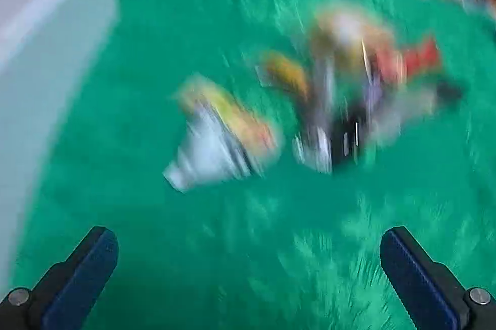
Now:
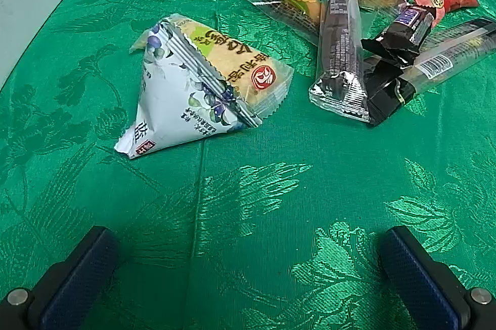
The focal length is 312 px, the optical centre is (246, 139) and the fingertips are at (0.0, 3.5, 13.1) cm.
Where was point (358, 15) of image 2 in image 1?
[333, 87]
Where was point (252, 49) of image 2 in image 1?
[257, 118]
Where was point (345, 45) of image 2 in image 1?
[320, 111]
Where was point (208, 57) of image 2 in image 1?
[229, 125]
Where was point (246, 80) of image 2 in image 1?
[253, 141]
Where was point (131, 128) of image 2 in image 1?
[176, 167]
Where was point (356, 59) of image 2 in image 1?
[326, 125]
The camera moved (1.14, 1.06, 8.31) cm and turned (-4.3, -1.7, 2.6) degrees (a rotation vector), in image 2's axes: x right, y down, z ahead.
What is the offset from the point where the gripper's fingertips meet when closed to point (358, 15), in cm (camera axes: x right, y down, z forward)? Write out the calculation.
In image 1: (333, 87)
Lens distortion: too large to triangulate
Depth by eye ≈ 16.7 cm
Right of the camera ≈ 6.7 cm
Down from the camera ≈ -7.4 cm
Offset = (right, down, depth) - fingertips = (6.7, -7.4, 16.7) - (0.0, 3.5, 13.1) = (6.7, -10.9, 3.6) cm
If I closed now, would that point be between the fingertips? no
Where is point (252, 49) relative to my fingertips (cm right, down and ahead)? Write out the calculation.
In image 1: (257, 118)
Lens distortion: small
Without the rotation = (257, 118) rotated by (4.3, 1.7, -2.6) degrees = (265, 94)
Parallax in y = 94 - 49 = 45 px
Pixels from centre = 94 - 139 = -45 px
Depth = (focal length * move down - pixels from centre * move ahead) / parallax = (312 * 1.06 - (-45) * 8.31) / 45 = (330.72 - (-373.95)) / 45 = 704.67 / 45 = 15.7 cm
Right of the camera = (x - centre x) * depth / focal length = (252 - 246) * 15.7 / 312 = 0.3 cm
Down from the camera = (y - centre y) * depth / focal length = (49 - 139) * 15.7 / 312 = -4.5 cm
Offset = (right, down, depth) - fingertips = (0.3, -4.5, 15.7) - (0.0, 3.5, 13.1) = (0.3, -8.0, 2.6) cm
If I closed now, would that point be between the fingertips? no
